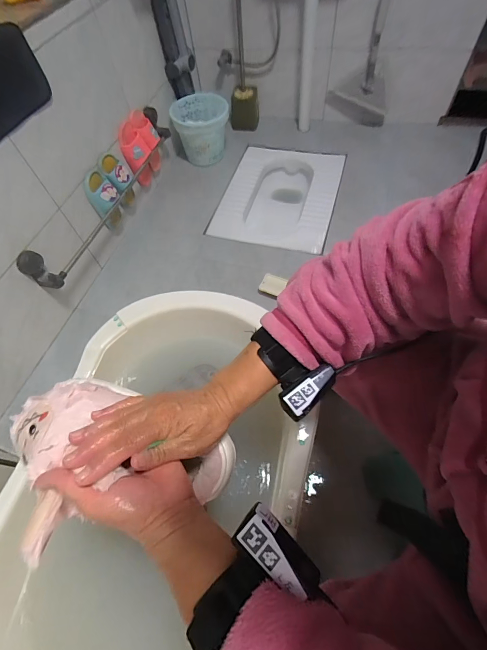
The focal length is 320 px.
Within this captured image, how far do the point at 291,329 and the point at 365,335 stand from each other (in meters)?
0.077

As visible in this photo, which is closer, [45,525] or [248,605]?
[248,605]

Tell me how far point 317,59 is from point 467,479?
151.9 centimetres

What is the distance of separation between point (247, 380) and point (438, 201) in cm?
24.7

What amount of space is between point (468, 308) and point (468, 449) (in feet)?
0.350

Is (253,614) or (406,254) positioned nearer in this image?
(253,614)

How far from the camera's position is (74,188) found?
90.4 cm

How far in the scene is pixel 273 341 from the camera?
36.7 cm

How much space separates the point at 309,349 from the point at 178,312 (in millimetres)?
468

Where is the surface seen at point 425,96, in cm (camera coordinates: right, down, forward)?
(72.9, -92.4, 125.4)

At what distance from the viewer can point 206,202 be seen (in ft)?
4.056

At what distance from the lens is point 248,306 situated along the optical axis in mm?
763

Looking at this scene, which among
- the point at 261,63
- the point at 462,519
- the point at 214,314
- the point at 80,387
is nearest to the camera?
the point at 462,519

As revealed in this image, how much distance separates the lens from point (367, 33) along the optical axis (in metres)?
1.145

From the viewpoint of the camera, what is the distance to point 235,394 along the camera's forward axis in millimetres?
359

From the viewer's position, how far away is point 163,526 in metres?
0.285

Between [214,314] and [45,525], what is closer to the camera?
[45,525]

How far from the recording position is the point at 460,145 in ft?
4.087

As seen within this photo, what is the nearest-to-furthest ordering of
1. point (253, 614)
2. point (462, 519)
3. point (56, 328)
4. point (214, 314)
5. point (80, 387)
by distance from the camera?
point (253, 614), point (462, 519), point (80, 387), point (214, 314), point (56, 328)

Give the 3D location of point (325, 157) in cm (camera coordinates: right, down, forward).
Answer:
(34.4, -71.7, 133.1)

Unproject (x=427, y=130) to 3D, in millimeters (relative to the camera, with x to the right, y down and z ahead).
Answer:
(767, -820, 1318)

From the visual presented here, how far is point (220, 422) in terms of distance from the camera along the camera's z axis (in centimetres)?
34.7

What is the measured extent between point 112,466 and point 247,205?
3.868 feet
